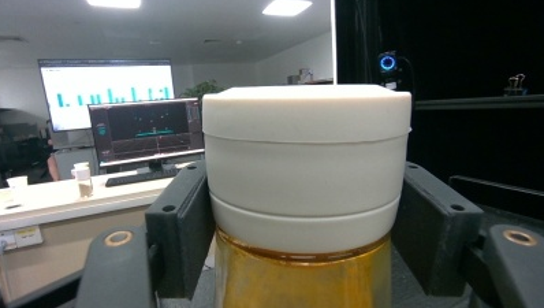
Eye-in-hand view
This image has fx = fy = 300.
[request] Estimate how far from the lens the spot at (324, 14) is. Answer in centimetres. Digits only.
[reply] 402.5
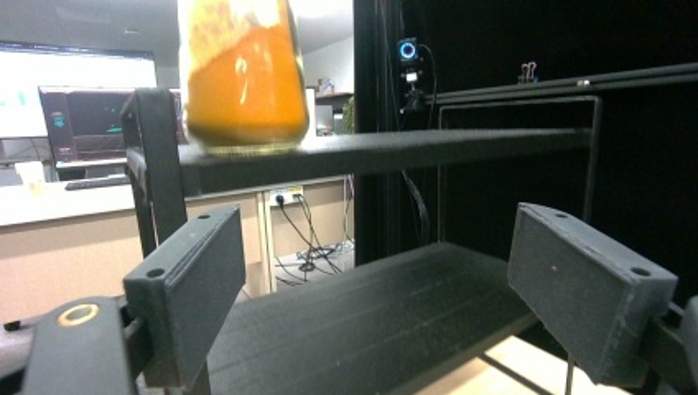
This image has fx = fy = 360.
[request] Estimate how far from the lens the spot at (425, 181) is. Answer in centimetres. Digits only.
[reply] 136.5
